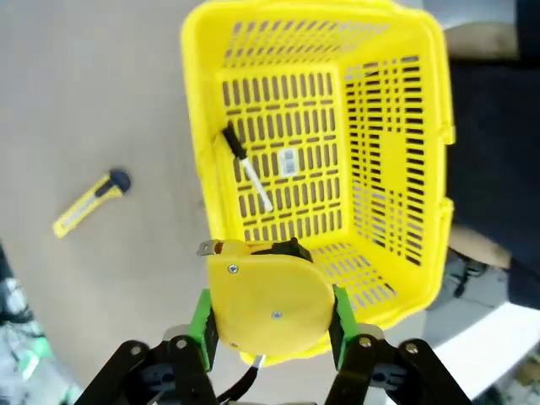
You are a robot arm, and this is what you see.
[request] Find out if the point at (x=349, y=372) is farther than 0.2 m from the camera
Write 1 for yes and 0 for no.
[reply] 0
[request] Now find how far the point at (x=387, y=17) is from the basket at pixel (x=405, y=169). Answer in a sentence.
[reply] The basket at pixel (x=405, y=169) and the point at (x=387, y=17) are 0.181 m apart.
[request] Give me the depth of the basket at pixel (x=405, y=169). Answer in a sentence.
[reply] The scene depth at the basket at pixel (x=405, y=169) is 0.348 m.
[request] Estimate how far from the lens the point at (x=387, y=17) is. Answer in a sentence.
[reply] The point at (x=387, y=17) appears at a camera distance of 0.242 m.
[request] Which would the camera see as farther away: the point at (x=347, y=369) or the point at (x=166, y=142)? Answer in a sentence.
[reply] For the point at (x=347, y=369) versus the point at (x=166, y=142), the deeper object is the point at (x=166, y=142).
[request] How far from the camera would you say the point at (x=272, y=67) is? Answer in a sentence.
[reply] In this image, the depth of the point at (x=272, y=67) is roughly 0.394 m.
